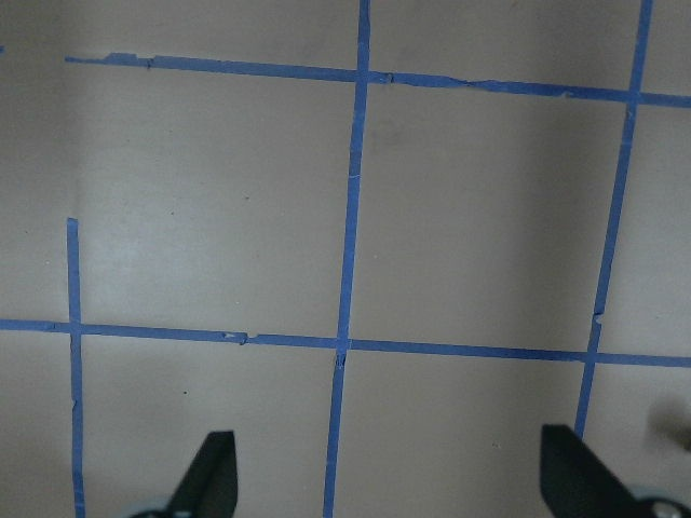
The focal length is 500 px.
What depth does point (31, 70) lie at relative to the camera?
0.417 metres

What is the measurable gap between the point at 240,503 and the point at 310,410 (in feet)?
0.398

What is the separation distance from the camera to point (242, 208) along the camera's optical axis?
442 millimetres

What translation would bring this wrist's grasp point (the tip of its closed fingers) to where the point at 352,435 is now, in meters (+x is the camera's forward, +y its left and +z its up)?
(0.325, 0.010, -0.114)

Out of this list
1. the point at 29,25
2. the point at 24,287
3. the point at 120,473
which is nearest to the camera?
the point at 29,25

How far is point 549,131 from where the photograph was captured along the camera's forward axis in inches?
17.24

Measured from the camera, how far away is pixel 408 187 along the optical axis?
17.44 inches

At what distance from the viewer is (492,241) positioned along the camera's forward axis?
0.454 meters

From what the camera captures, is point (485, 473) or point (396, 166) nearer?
point (396, 166)

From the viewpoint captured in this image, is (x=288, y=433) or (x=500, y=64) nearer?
(x=500, y=64)

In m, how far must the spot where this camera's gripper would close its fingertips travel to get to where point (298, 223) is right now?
0.305

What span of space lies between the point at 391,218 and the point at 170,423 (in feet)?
0.940

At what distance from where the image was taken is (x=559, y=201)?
1.474 feet

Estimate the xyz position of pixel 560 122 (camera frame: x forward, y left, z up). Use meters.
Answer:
(0.437, -0.183, 0.117)

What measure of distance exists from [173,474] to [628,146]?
1.721 ft

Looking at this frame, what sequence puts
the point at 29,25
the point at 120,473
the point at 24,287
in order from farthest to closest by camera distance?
the point at 120,473 > the point at 24,287 > the point at 29,25

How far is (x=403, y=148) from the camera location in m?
0.437

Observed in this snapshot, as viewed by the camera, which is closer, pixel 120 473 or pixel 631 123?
pixel 631 123

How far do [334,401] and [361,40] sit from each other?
32.7cm

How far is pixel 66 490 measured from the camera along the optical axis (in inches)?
19.16

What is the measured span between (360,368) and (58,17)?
1.307 feet

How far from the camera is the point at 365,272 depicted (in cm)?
45.6

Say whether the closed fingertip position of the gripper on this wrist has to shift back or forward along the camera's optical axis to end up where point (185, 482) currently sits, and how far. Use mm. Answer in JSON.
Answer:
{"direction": "back", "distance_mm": 43}

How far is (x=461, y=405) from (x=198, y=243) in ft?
0.955

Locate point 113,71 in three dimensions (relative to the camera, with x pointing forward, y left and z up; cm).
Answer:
(41.9, 20.0, 15.5)

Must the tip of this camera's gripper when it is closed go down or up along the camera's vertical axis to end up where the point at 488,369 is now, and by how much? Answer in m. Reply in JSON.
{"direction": "down", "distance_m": 0.048}

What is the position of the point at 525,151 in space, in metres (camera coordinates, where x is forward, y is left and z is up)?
(0.440, -0.153, 0.092)
